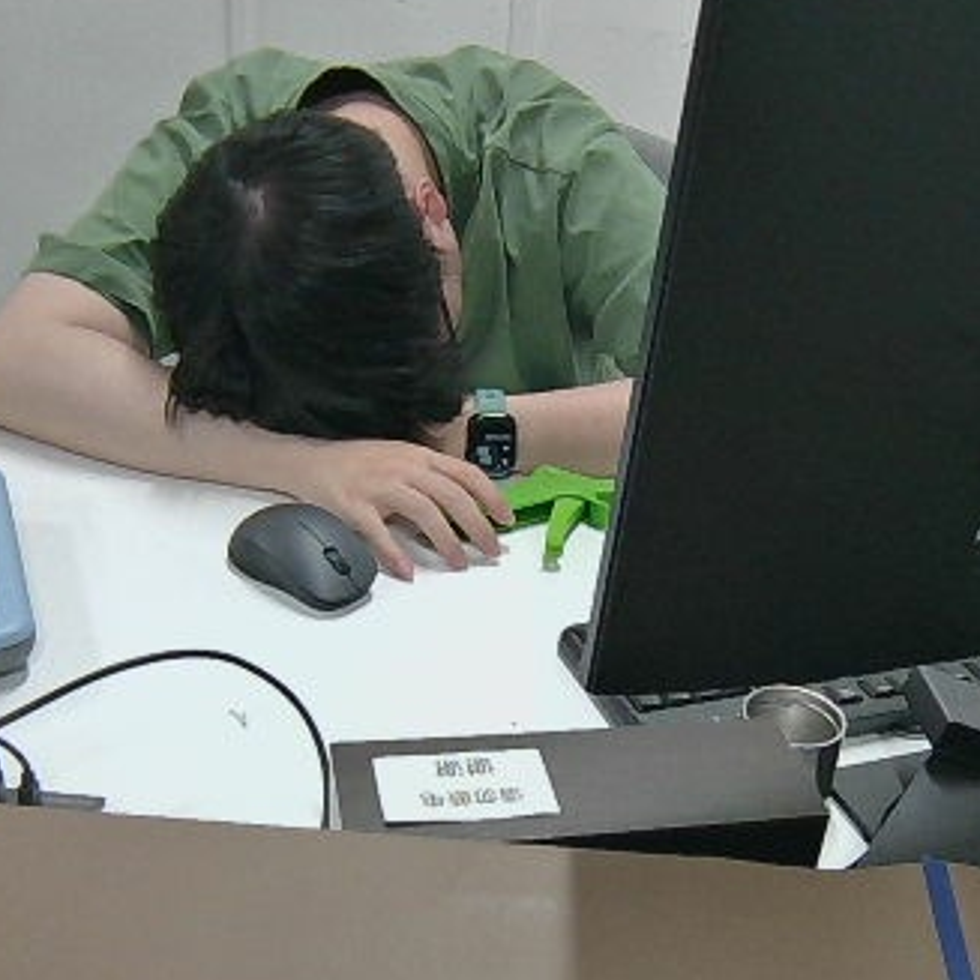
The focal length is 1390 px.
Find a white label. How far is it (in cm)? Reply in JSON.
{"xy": [421, 786], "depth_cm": 63.5}
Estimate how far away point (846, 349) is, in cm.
52.6
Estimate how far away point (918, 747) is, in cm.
82.0
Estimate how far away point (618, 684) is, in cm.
59.5
